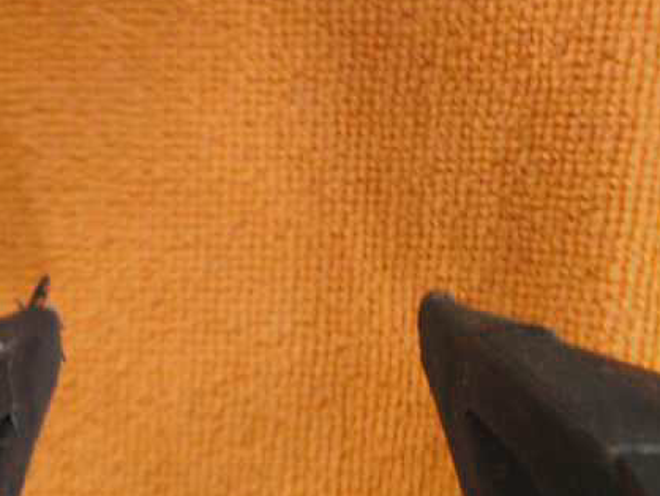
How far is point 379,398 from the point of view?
0.180 metres

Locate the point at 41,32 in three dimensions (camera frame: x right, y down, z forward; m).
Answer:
(-0.050, -0.037, 0.171)

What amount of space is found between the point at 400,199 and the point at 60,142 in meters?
0.060

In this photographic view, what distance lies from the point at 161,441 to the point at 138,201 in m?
0.044

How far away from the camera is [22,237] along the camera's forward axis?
0.176 meters

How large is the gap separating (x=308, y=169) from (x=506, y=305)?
0.138 ft

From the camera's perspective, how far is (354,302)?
0.178 m

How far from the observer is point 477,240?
7.00 inches

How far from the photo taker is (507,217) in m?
0.177

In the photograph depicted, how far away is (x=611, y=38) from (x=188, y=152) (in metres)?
0.073

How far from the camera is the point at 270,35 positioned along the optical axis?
6.77 inches

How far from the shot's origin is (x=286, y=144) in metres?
0.175

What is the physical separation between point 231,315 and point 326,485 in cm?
3.6

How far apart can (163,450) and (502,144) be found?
8.1 centimetres

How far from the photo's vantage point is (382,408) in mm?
180

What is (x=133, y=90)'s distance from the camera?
0.568ft

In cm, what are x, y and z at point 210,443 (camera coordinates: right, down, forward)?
(-2.2, 3.6, 18.1)

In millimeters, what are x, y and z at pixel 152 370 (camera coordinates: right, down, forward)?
(-32, 22, 180)
